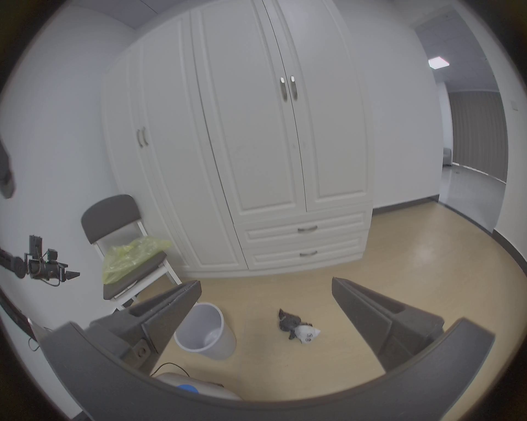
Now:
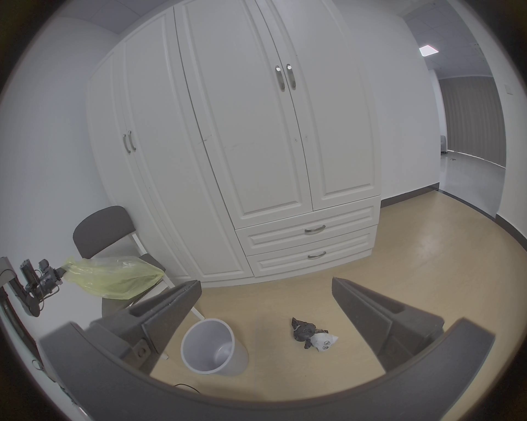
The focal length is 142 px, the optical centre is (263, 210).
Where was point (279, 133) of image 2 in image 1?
[279, 139]
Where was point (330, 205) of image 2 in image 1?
[323, 207]
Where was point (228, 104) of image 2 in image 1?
[235, 109]
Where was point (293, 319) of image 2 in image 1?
[280, 310]
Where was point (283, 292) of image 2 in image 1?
[274, 286]
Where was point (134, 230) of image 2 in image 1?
[140, 218]
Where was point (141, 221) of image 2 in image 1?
[147, 210]
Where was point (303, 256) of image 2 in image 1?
[295, 254]
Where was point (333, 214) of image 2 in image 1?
[325, 216]
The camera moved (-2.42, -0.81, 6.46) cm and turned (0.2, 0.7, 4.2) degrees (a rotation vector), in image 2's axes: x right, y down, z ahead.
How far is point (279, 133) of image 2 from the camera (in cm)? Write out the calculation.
Match in image 1: (279, 139)
Lens distortion: too large to triangulate
Depth ≈ 52.9 cm
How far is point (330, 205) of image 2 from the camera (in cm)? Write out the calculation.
Match in image 1: (323, 207)
Lens distortion: small
Corrected for the turn = (323, 207) rotated by (-0.2, -0.7, -4.2) degrees = (321, 203)
Parallax in x = 321 − 330 = -9 px, too small to triangulate
Depth ≈ 65.3 cm
